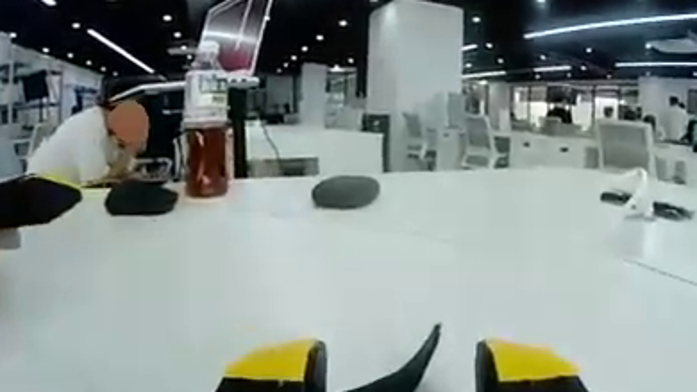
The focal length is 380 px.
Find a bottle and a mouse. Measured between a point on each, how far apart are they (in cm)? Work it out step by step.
Bottle: pixel (206, 83), depth ≈ 43.8 cm
Mouse: pixel (344, 190), depth ≈ 45.9 cm
Offset across the image ≈ 23.5 cm
Depth offset = 45.9 - 43.8 = 2.1 cm
Total distance = √(offset across the image² + depth offset²) = √(23.5² + 2.1²) = 23.6 cm
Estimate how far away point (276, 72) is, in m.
5.568
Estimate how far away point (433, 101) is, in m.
4.369
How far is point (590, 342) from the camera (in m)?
0.163
